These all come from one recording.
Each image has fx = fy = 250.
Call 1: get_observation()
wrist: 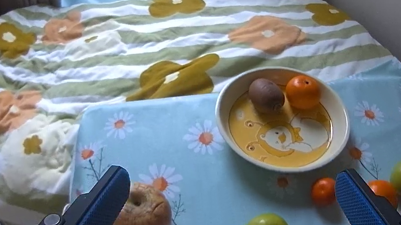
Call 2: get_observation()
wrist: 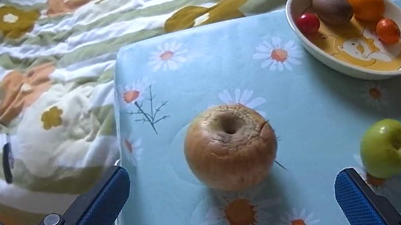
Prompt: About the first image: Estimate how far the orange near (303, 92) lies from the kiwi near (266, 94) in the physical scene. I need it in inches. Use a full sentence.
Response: As the crow flies, the kiwi near (266, 94) to the orange near (303, 92) is 2.2 inches.

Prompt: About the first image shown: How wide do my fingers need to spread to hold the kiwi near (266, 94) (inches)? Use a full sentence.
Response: Measured across, the kiwi near (266, 94) comes to 1.9 inches.

